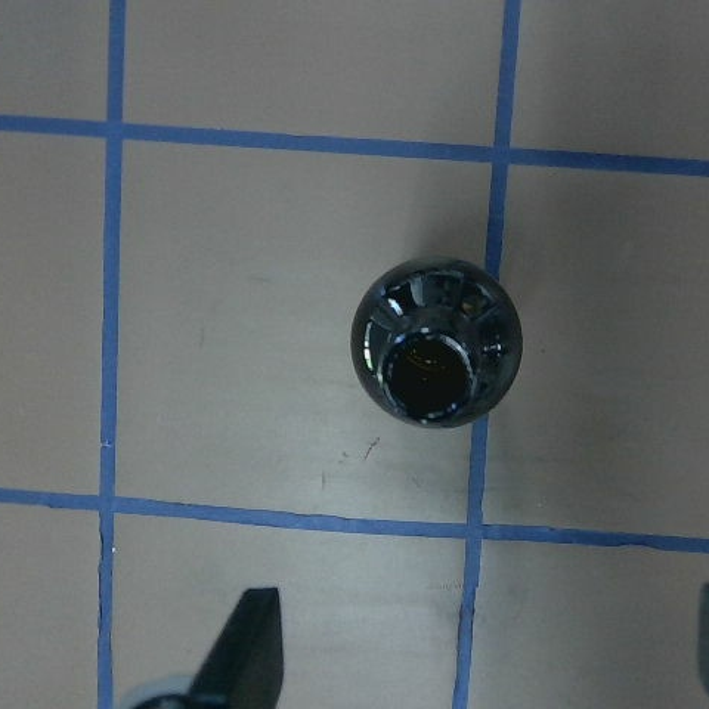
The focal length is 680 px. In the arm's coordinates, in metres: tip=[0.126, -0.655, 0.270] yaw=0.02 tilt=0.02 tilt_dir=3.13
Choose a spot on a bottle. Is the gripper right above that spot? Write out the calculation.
Bottle: pixel (436, 343)
Where the gripper would land: (460, 401)
Gap right in the picture ≈ -0.012 m
Gap up in the picture ≈ 0.055 m
Picture right, in the arm's axes = (cos(yaw), sin(yaw)) = (cos(0.02), sin(0.02)) = (1.000, 0.020)
Picture up, in the arm's axes = (-sin(yaw), cos(yaw)) = (-0.020, 1.000)
Move = gap right * picture right + gap up * picture up = -0.012 * (1.000, 0.020) + 0.055 * (-0.020, 1.000) = (-0.013, 0.055) m
Goal = tip + move = (0.126, -0.655) + (-0.013, 0.055) = (0.113, -0.600) m
Distance to move = sqrt((-0.013)^2 + 0.055^2) = 0.057 m
Lined up (within 0.02 m)? 0.057 >= 0.02, so no
